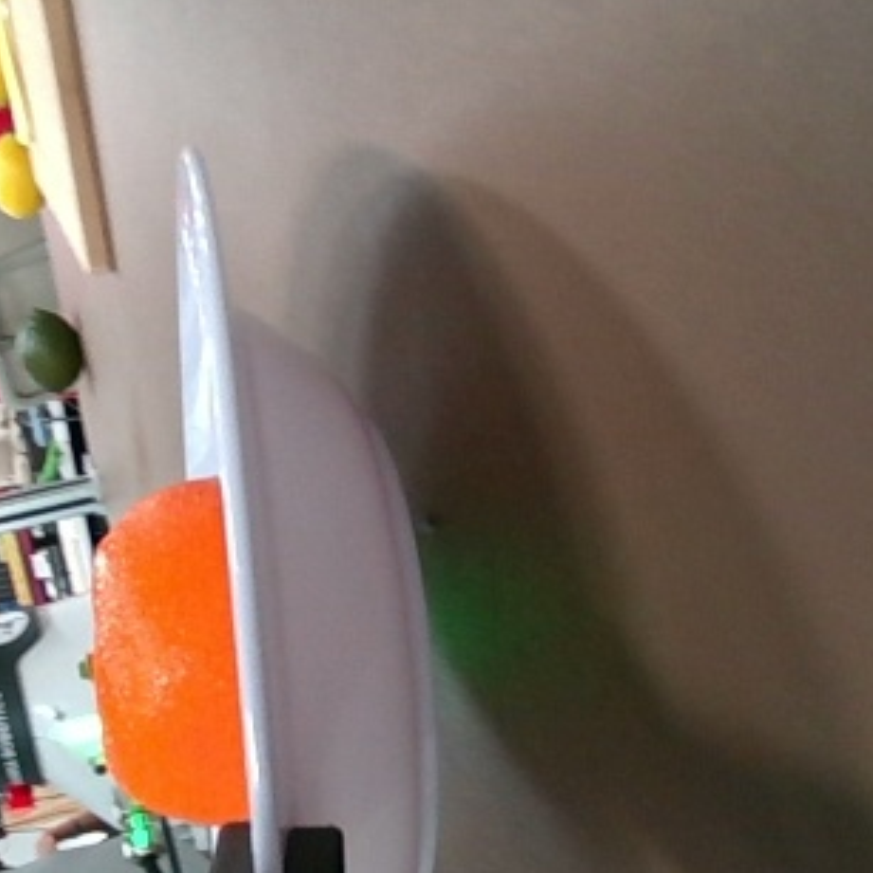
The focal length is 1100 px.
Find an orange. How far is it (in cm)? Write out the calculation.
Pixel: (172, 646)
Edges: (151, 497), (175, 817)
Apparent size = √((175 − 151)² + (817 − 497)²) = 321 px
True size ≈ 6.3 cm
Depth = focal length × true size / apparent size = 1100 × 6.3 / 321 = 21.6 cm
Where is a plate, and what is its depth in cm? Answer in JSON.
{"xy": [297, 646], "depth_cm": 15.7}
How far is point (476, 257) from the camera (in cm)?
19.6
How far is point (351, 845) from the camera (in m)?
0.159
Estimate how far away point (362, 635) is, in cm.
16.6
